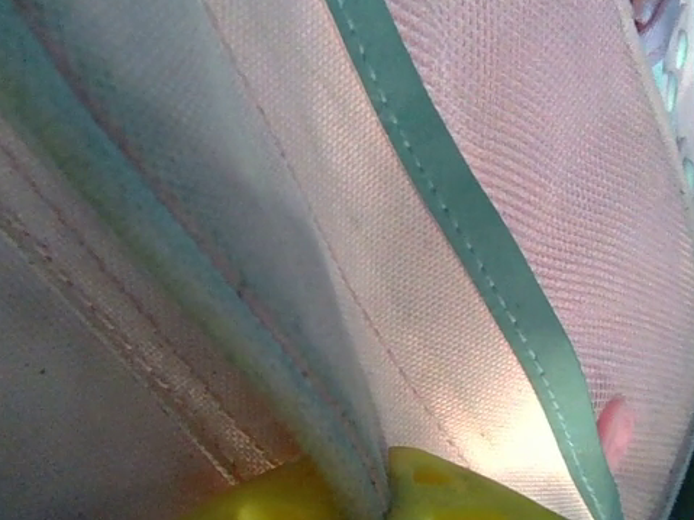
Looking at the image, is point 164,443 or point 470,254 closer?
point 164,443

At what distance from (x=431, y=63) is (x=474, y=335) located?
54mm

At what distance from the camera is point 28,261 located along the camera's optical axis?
73 millimetres

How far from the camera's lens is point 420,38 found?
0.345 feet

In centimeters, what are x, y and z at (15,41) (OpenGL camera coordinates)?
(-3.7, 2.4, -6.4)

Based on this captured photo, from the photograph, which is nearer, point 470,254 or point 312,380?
point 312,380

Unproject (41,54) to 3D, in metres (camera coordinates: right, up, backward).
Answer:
(-0.034, 0.023, -0.065)

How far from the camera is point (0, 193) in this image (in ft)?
0.224

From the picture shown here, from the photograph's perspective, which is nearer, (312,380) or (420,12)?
(312,380)

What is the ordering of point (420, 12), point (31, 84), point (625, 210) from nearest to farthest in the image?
point (31, 84) < point (420, 12) < point (625, 210)

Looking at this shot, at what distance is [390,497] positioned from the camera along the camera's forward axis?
72 millimetres

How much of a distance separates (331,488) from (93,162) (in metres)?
0.051

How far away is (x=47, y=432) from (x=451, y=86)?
0.298 ft

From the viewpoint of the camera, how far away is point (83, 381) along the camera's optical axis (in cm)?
7.7

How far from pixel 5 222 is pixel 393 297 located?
6.3cm

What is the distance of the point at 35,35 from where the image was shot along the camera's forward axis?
0.064m

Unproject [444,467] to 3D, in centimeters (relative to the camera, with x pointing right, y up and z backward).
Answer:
(1.4, -3.0, -7.9)

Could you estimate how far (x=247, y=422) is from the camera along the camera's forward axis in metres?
0.083

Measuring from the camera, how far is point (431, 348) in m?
0.111

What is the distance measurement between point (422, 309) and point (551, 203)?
0.157ft

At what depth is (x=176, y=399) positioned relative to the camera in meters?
0.081

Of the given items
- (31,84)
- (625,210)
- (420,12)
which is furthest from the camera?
(625,210)
